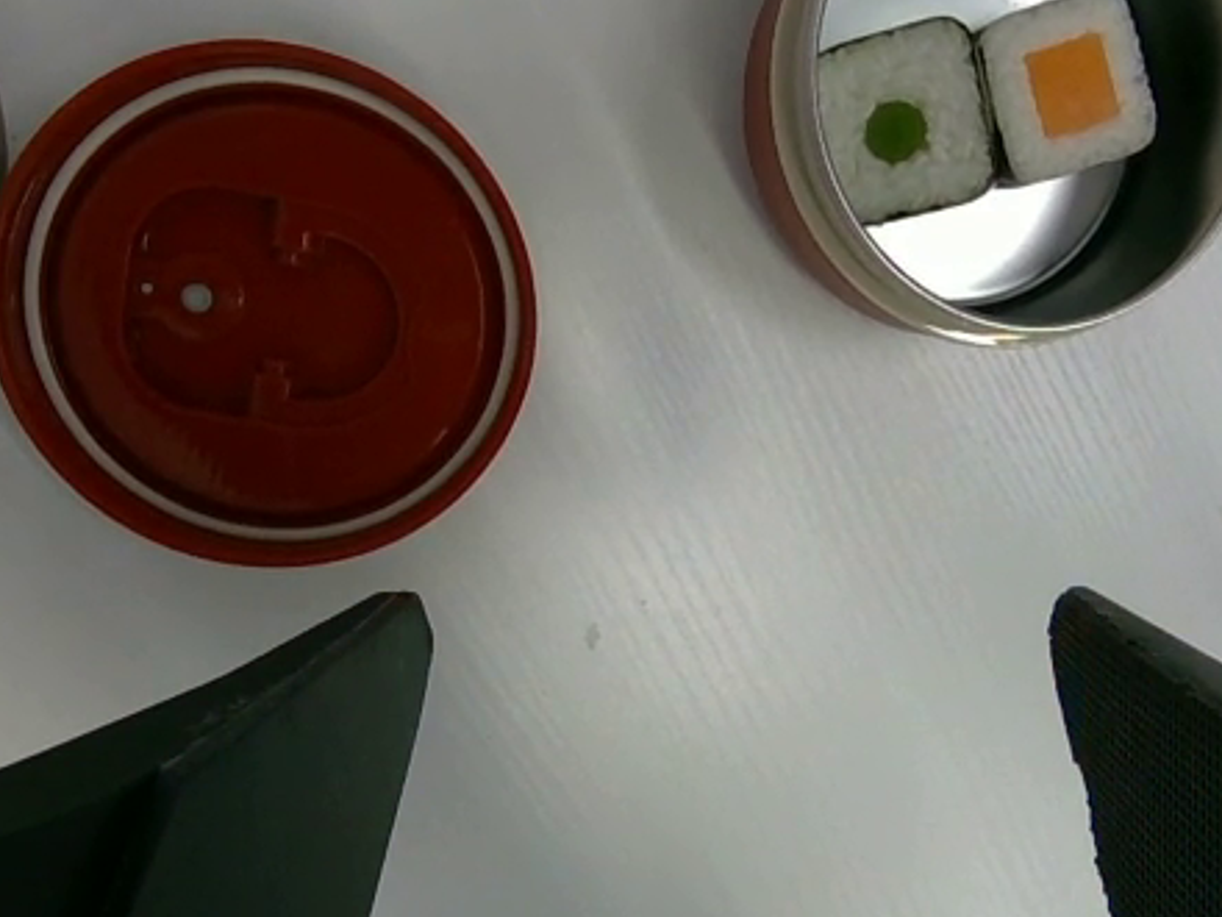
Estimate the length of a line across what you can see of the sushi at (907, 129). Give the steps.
Real span ≈ 4.0 cm
Edges: (886, 33), (925, 209)
Span in pixels = √((925 − 886)² + (209 − 33)²) = 180 px
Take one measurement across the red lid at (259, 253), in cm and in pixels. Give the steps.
Real span ≈ 11.7 cm
Edges: (259, 43), (259, 562)
Span in pixels = 562 − 43 = 519 px
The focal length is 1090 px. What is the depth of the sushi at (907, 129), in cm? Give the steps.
Distance from the camera = focal length × real span ÷ span in pixels = 1090 × 4.0 ÷ 180 = 24.2 cm
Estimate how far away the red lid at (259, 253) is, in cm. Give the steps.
Distance from the camera = focal length × real span ÷ span in pixels = 1090 × 11.7 ÷ 519 = 24.6 cm
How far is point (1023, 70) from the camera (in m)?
0.26
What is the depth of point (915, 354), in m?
0.29
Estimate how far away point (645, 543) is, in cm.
28.7
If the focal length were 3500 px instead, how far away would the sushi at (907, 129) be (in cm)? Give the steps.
Distance from the camera = focal length × real span ÷ span in pixels = 3500 × 4.0 ÷ 180 = 77.8 cm
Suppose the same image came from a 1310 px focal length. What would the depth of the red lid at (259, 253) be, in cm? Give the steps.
Distance from the camera = focal length × real span ÷ span in pixels = 1310 × 11.7 ÷ 519 = 29.5 cm
